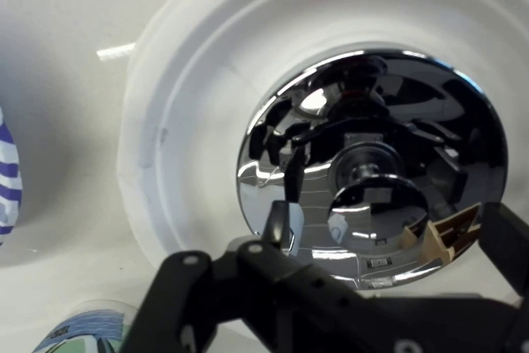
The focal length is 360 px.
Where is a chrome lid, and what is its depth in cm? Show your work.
Position in the image: (373, 145)
Edges: (283, 86), (434, 221)
Size in pixels = sqrt((434 - 283)**2 + (221 - 86)**2) = 203 px
Physical size ~ 10.3 cm
Distance from the camera = focal length * physical size / size in pixels = 360 * 10.3 / 203 = 18.3 cm
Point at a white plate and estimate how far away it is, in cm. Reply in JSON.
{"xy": [223, 48], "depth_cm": 14.6}
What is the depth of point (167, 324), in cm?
8.3
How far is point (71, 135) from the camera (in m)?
0.175
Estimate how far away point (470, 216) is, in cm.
18.8
